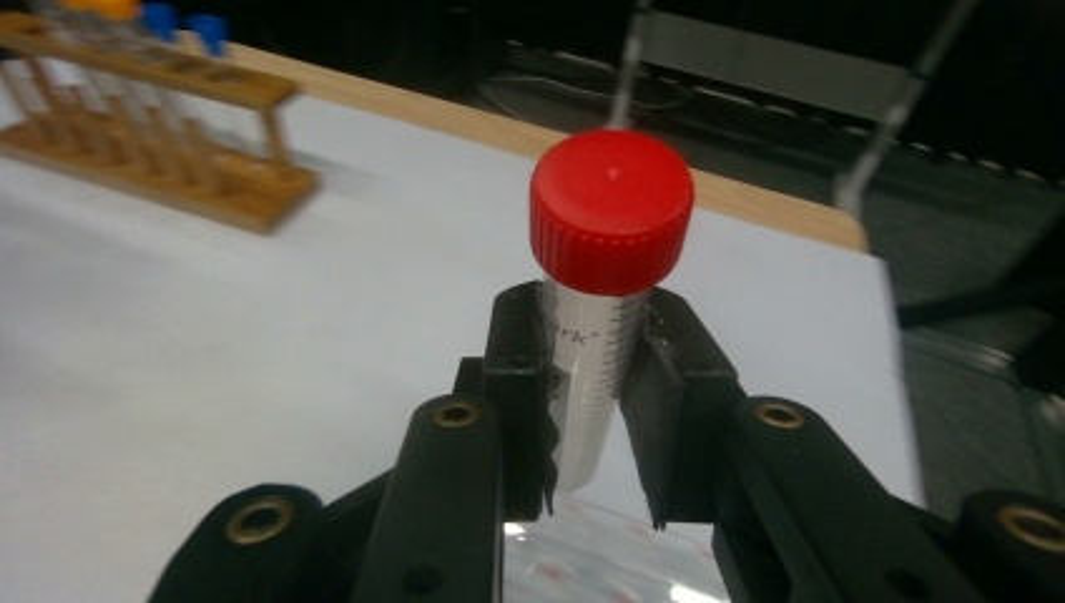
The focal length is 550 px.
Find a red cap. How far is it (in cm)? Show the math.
Location: (611, 194)
Edge pixels: (611, 131), (611, 295)
Span in pixels = 295 - 131 = 164 px
Physical span: about 1.8 cm
Distance = focal length * physical span / span in pixels = 550 * 1.8 / 164 = 6.0 cm
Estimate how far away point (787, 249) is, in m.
0.42
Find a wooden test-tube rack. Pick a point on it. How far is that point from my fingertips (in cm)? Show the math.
Where the fingertips would meet: at (574, 332), depth: about 11.2 cm
Wooden test-tube rack: at (134, 154), depth: about 37.7 cm
Forward = object depth - fingertip depth = 37.7 - 11.2 = 26.5 cm
Right of the fingertips: about -28.5 cm
Down from the fingertips: about -10.8 cm
Straight-line distance = sqrt(forward^2 + right^2 + down^2) = sqrt(26.5^2 + (-28.5)^2 + (-10.8)^2) = 40.4 cm
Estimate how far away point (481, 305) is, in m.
0.35
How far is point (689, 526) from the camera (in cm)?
26.1
